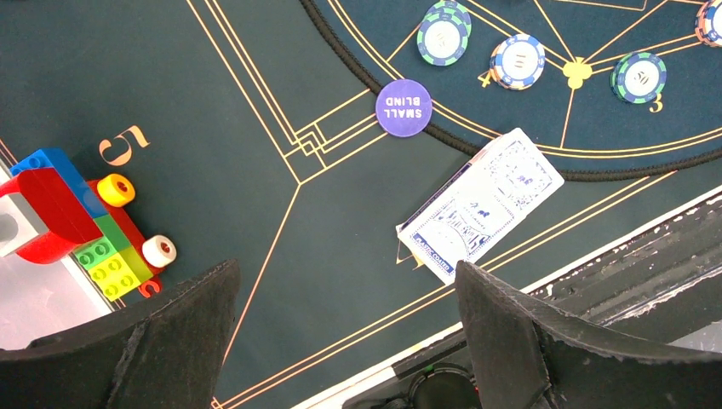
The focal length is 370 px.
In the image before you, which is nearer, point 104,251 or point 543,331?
point 543,331

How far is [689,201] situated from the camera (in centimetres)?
32.7

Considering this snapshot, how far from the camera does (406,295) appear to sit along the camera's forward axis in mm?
346

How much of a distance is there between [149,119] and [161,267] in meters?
0.132

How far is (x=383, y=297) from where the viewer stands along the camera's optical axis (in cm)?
34.7

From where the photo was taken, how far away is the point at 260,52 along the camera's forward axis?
307 millimetres

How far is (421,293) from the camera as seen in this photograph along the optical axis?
0.346m

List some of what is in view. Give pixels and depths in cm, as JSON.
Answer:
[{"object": "blue-and-white cards", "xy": [481, 203], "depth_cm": 30.7}]

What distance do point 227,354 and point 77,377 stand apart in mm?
331

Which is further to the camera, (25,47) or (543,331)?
(25,47)

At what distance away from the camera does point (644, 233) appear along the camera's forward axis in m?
0.333

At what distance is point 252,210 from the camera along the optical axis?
33.2 centimetres

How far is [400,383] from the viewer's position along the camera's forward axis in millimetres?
359

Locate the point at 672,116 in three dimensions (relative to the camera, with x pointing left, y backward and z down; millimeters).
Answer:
(-262, -310, -78)

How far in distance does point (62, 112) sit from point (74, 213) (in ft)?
0.356

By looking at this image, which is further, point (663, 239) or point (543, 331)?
point (663, 239)

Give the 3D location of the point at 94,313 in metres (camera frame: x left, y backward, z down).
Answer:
(0.267, -0.354, 0.104)

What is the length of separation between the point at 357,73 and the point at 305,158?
0.279 ft
